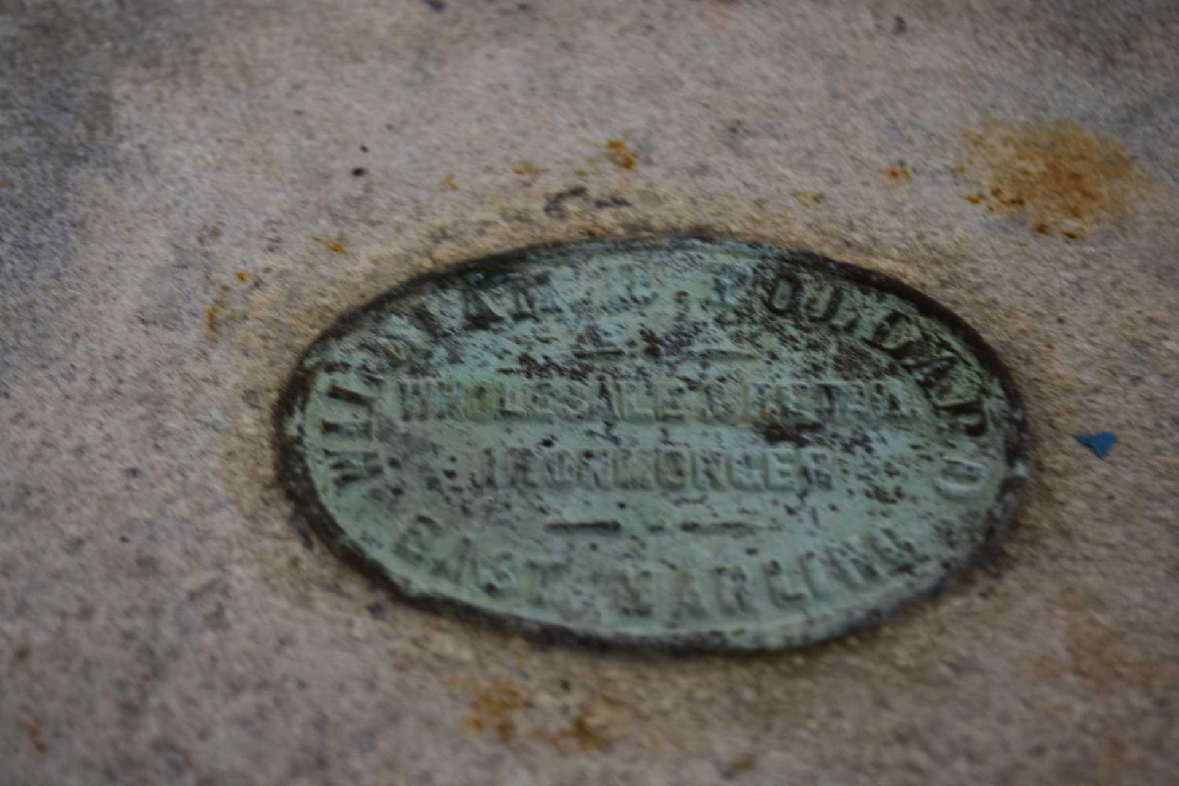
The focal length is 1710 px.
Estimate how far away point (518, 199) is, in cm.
23.8
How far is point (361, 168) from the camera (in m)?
0.241
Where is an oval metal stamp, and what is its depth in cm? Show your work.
Location: (654, 439)
Edges: (277, 428), (1020, 451)
Span in pixels = √((1020 - 277)² + (451 - 428)²) = 743 px
True span ≈ 9.0 cm
Distance = focal length × true span / span in pixels = 1710 × 9.0 / 743 = 20.7 cm
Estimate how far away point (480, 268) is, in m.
0.225
